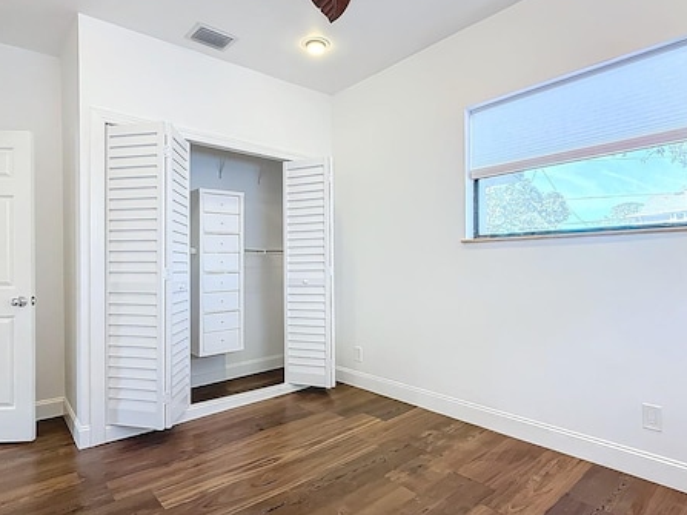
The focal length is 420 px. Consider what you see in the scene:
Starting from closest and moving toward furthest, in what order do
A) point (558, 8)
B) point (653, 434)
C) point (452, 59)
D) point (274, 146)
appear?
point (653, 434) < point (558, 8) < point (452, 59) < point (274, 146)

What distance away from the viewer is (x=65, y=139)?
3297 mm

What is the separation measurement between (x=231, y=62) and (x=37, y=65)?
55.8 inches

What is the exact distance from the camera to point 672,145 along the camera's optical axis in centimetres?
208

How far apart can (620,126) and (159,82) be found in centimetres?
299

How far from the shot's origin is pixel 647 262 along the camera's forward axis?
2101 millimetres

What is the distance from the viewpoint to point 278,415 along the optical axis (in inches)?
123

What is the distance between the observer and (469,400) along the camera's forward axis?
2885 mm

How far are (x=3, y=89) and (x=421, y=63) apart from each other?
3.08 m

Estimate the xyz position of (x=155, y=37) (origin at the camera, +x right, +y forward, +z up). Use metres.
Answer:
(-1.32, 3.11, 1.54)

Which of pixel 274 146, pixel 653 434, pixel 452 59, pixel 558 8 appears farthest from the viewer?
pixel 274 146

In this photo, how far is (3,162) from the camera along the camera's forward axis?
2.84 meters

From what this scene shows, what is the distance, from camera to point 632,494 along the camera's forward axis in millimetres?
1954

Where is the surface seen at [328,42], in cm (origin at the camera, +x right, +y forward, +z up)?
(-10, 317, 157)

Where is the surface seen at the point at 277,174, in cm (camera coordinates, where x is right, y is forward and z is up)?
(-71, 466, 89)

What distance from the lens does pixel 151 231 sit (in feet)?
9.20

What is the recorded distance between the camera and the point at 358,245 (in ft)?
12.5

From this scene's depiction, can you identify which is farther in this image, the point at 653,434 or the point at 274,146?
the point at 274,146

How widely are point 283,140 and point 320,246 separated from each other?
39.5 inches

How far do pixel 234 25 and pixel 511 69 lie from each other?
73.3 inches

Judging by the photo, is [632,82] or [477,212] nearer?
[632,82]

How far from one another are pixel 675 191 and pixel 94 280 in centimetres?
338
